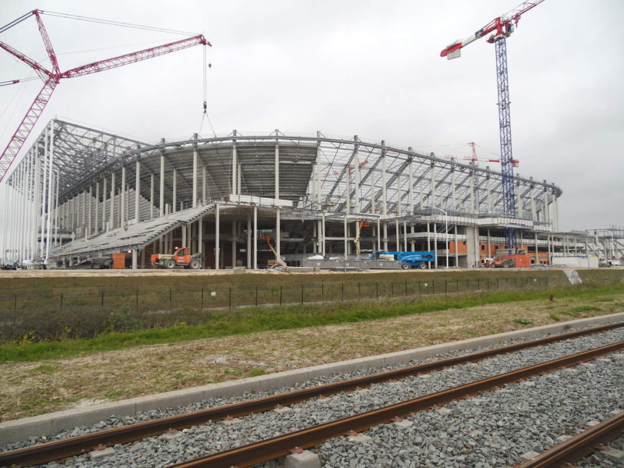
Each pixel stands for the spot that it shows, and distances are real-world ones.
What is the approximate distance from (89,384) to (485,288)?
100 feet

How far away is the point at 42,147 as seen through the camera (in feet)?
249

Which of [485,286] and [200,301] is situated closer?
[200,301]

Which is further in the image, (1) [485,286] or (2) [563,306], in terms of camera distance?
(1) [485,286]

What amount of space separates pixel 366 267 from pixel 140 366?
41.1 m

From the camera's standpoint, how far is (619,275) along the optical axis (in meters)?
45.8

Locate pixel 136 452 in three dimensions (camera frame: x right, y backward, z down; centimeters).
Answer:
(-238, -547, 296)

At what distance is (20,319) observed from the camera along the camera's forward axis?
46.9 feet

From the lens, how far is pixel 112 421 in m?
6.60

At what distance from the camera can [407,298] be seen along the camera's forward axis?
80.1 feet

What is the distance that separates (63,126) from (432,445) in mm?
81760

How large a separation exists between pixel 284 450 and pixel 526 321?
47.0ft

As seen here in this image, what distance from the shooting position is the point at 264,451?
5156mm

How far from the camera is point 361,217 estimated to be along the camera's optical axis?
7231 cm

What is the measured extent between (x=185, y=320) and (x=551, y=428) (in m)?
14.1

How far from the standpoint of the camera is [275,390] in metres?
8.31

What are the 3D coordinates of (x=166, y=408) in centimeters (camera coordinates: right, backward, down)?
(-262, -725, 313)

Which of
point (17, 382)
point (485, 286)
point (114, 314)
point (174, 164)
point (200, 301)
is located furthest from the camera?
point (174, 164)

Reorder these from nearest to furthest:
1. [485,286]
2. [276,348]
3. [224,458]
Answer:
[224,458], [276,348], [485,286]

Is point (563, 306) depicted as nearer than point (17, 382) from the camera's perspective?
No

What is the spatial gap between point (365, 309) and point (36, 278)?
74.4 ft

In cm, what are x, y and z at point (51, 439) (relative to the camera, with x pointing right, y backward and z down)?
(-387, -600, 305)

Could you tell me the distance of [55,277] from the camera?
28.2 m
